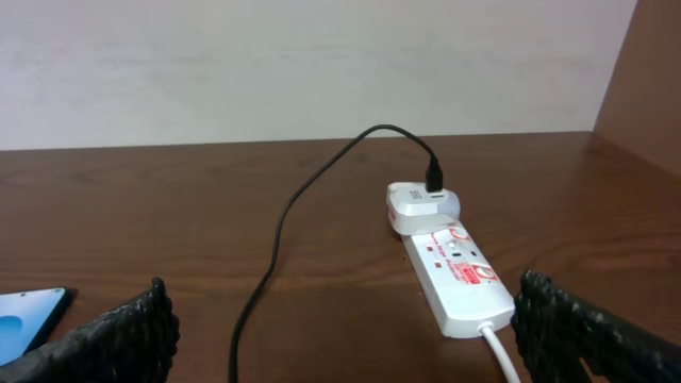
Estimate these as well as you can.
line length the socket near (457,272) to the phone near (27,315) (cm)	36.2
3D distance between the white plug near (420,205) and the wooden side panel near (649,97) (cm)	48.6
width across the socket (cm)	6.7
